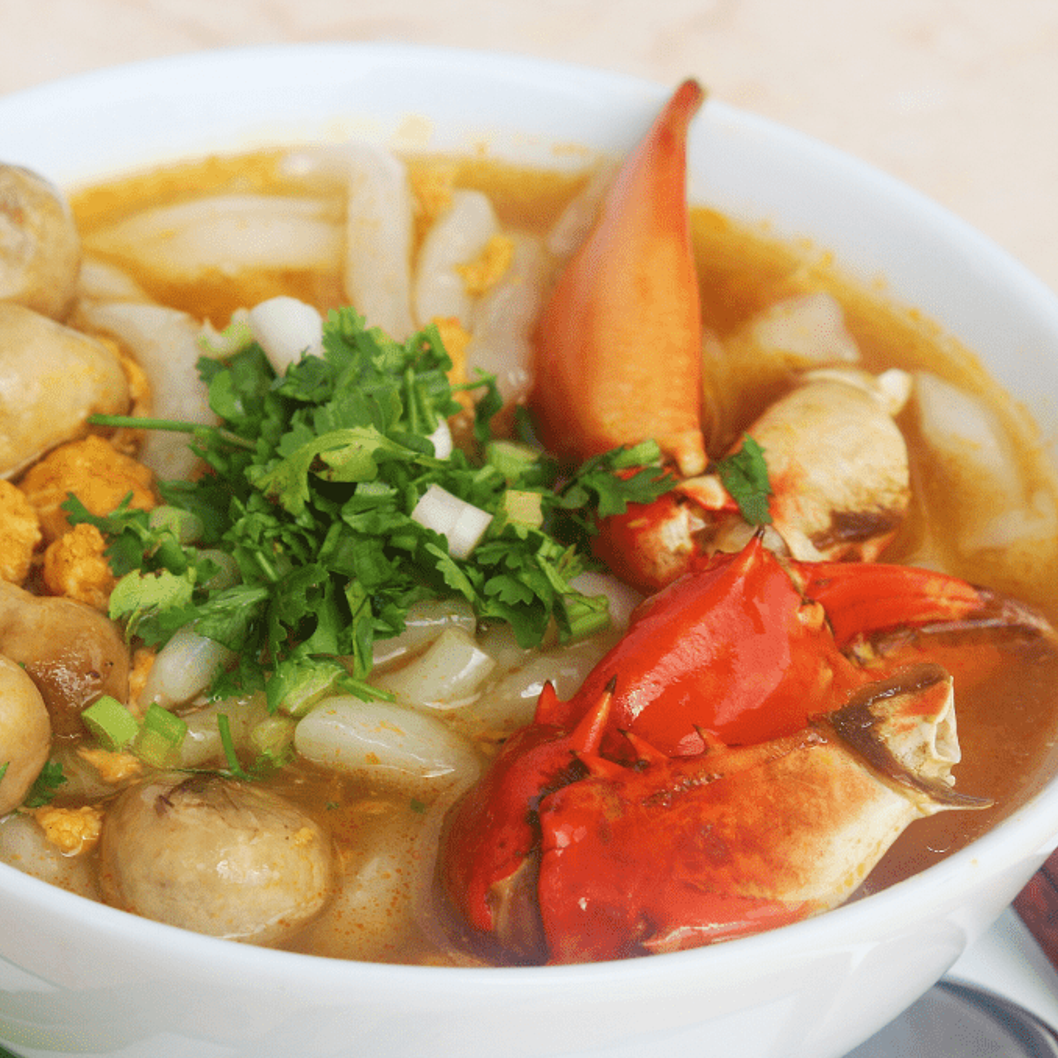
[request] Is the soup at 451,663 further away from the camera than the crab leg piece at 743,826?
[reply] yes
[request] Could you estimate how far the chopped cilantro at 353,515 is from the camera? Reply in plain English.
[reply] Relative to the camera, the chopped cilantro at 353,515 sits at a depth of 10.0 in.
[request] Next: the point at 418,663 or the point at 974,278, which is closer to the camera? Reply in plain English.
[reply] Between the point at 974,278 and the point at 418,663, the nearer to the camera turns out to be the point at 418,663.
[request] How much distance separates the camera from the point at 1047,632? Reply in plain English.
[reply] Along the camera's viewing axis, the point at 1047,632 is 10.4 in out.
[request] Report the depth value at the point at 629,475. Reply in plain English.
[reply] The z-distance from the camera to the point at 629,475 is 10.8 in.
